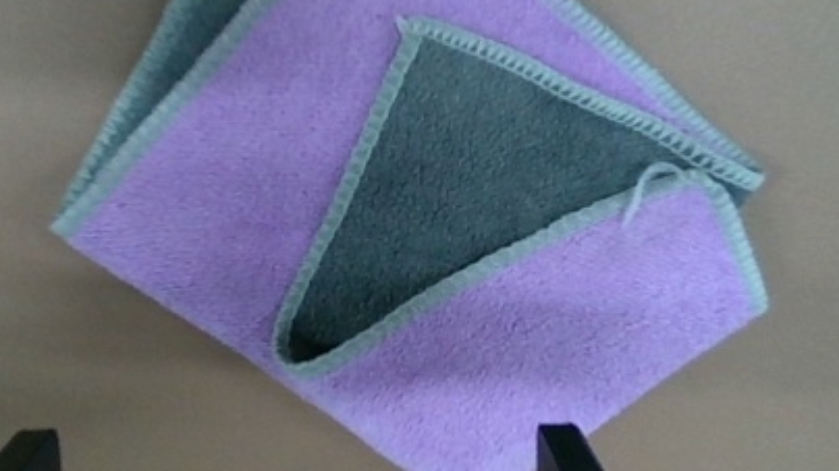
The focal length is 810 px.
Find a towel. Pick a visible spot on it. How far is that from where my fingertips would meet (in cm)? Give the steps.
Where the fingertips would meet: pixel (302, 434), depth: about 16.4 cm
Towel: pixel (381, 160), depth: about 21.9 cm
Ahead = object depth - fingertip depth = 21.9 - 16.4 = 5.5 cm
Right of the fingertips: about 1.8 cm
Down from the fingertips: about -5.5 cm
Distance = sqrt(ahead^2 + right^2 + down^2) = sqrt(5.5^2 + 1.8^2 + (-5.5)^2) = 8.0 cm
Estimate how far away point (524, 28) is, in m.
0.208
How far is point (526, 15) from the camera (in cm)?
20.7
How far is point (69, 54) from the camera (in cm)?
21.8
